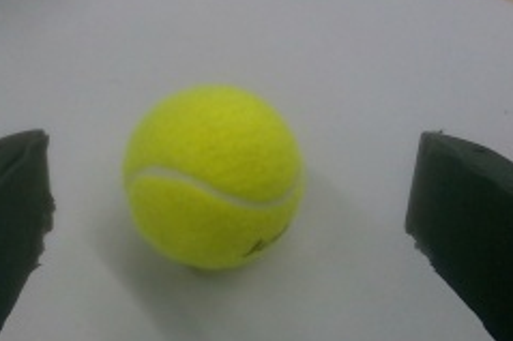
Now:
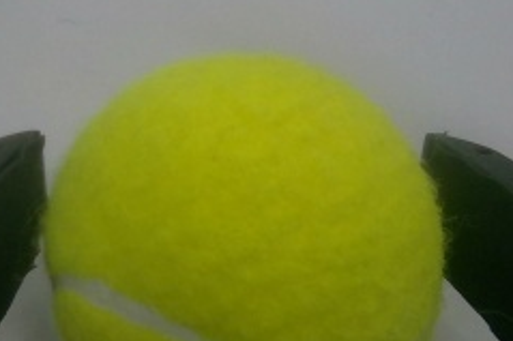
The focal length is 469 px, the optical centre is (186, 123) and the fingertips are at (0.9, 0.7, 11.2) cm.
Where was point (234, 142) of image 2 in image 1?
[208, 110]
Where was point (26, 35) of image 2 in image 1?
[86, 84]
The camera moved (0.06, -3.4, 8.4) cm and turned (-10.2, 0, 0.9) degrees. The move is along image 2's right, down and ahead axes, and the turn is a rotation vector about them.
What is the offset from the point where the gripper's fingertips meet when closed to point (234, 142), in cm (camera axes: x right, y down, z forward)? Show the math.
Match in image 1: (208, 110)
Lens distortion: small
Without the rotation = (208, 110) rotated by (10.2, 0, -0.9) degrees = (208, 25)
Shift in y = 25 − 142 = -117 px
Pixels from centre = 25 − 123 = -98 px
Depth = (focal length × move down − pixels from centre × move ahead) / shift = (469 × (-3.4) − (-98) × 8.4) / (-117) = (-1594.6 − (-823.2)) / (-117) = -771.4 / (-117) = 6.6 cm
Right of the camera = (x − centre x) × depth / focal length = (234 − 186) × 6.6 / 469 = 0.7 cm
Down from the camera = (y − centre y) × depth / focal length = (142 − 123) × 6.6 / 469 = 0.3 cm
From the fingertips = (right, down, depth) − fingertips = (0.7, 0.3, 6.6) − (0.9, 0.7, 11.2) = (-0.2, -0.4, -4.6) cm
Between the fingers? no
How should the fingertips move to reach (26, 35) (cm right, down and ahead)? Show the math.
Match in image 1: (86, 84)
Lens distortion: small
Without the rotation = (86, 84) rotated by (10.2, 0, -0.9) degrees = (82, -1)
Shift in x = 82 − 26 = 56 px
Pixels from centre = 82 − 186 = -104 px
Depth = (focal length × move right − pixels from centre × move ahead) / shift = (469 × 0.06 − (-104) × 8.4) / 56 = (28.14 − (-873.6)) / 56 = 901.74 / 56 = 16.1 cm
Right of the camera = (x − centre x) × depth / focal length = (26 − 186) × 16.1 / 469 = -5.5 cm
Down from the camera = (y − centre y) × depth / focal length = (35 − 123) × 16.1 / 469 = -3.0 cm
From the fingertips = (right, down, depth) − fingertips = (-5.5, -3.0, 16.1) − (0.9, 0.7, 11.2) = (-6.4, -3.7, 4.9) cm
Between the fingers? no
